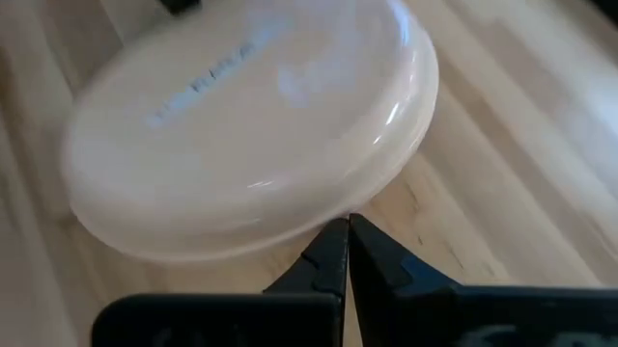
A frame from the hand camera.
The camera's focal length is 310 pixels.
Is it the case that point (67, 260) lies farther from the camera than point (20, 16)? No
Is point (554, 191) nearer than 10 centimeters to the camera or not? No
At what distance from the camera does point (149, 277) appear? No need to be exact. 18 centimeters
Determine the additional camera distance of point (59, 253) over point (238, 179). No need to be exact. 8 centimeters
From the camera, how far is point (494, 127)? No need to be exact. 21 centimeters
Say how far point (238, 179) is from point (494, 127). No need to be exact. 18 centimeters
